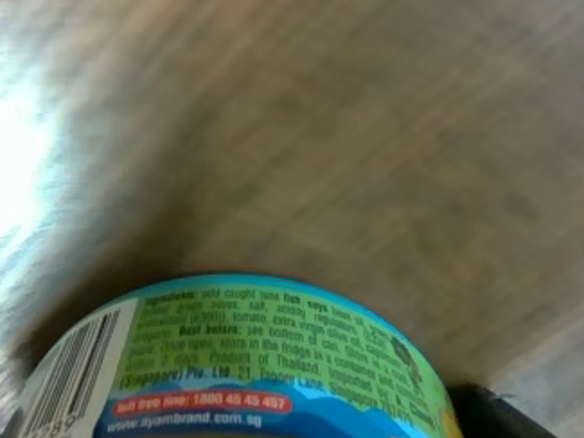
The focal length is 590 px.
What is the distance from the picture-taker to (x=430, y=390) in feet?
0.282

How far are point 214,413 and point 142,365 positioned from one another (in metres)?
0.012

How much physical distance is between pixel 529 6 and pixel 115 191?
0.057 m

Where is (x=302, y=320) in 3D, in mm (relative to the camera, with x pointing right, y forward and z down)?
(1, 79, 14)

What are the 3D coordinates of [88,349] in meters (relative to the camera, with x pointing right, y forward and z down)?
(-0.028, 0.078, 0.018)

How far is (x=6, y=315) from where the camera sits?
0.091 m

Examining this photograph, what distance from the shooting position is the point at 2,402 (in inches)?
3.95

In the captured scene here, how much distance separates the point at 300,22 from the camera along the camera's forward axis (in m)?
0.070

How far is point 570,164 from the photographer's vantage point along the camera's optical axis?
0.078m

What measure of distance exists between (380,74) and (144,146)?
32 millimetres

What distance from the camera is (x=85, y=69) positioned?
0.238 feet

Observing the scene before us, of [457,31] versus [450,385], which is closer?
[457,31]

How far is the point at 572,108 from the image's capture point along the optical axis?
7.5cm

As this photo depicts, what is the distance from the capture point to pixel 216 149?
0.255 ft

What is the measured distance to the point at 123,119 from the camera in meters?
0.076

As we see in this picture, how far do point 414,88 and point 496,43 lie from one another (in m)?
0.011

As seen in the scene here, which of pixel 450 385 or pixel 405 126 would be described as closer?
pixel 405 126

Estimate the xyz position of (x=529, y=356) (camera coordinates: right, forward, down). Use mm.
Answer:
(36, 93, 21)

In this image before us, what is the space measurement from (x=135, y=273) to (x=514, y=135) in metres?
0.056

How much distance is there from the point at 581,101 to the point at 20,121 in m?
0.072
